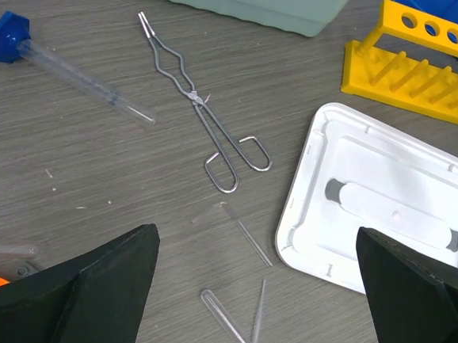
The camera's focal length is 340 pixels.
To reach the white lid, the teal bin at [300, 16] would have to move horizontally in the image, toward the right.
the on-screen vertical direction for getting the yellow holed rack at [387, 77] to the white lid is down
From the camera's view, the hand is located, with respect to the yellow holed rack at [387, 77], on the left.
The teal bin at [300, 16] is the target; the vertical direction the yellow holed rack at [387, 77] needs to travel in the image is up.
